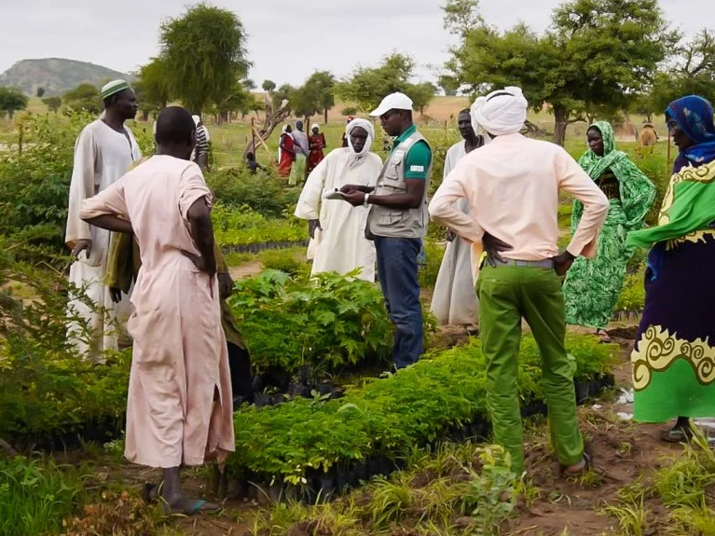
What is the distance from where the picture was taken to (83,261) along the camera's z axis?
271 inches

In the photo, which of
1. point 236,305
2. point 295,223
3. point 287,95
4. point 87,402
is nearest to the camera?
point 87,402

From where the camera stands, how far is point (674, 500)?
181 inches

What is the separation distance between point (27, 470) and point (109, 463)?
893 millimetres

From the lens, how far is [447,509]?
4706 millimetres

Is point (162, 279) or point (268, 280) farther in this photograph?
point (268, 280)

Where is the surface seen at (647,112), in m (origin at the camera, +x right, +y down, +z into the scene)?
(10.30, -5.53, 36.05)

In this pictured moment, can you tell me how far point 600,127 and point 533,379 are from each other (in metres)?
2.69

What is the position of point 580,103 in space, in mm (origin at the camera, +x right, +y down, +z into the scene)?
(7323, -5425, 33445)

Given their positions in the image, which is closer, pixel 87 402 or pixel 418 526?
pixel 418 526

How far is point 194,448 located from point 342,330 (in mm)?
2350

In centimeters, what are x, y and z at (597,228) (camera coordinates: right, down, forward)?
(114, -19, 485)

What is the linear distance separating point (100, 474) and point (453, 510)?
1.89 m

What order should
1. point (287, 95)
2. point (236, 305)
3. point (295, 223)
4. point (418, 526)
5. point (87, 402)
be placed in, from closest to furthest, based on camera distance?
point (418, 526), point (87, 402), point (236, 305), point (295, 223), point (287, 95)

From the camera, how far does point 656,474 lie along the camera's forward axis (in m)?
4.86

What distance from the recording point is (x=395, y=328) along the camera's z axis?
725 cm

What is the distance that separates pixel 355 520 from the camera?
4.59m

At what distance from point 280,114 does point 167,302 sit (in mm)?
19193

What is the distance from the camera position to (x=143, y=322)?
4.69m

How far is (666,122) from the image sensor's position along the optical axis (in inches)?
212

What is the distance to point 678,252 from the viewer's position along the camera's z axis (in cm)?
540

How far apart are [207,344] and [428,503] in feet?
4.15

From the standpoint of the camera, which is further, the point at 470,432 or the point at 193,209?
the point at 470,432
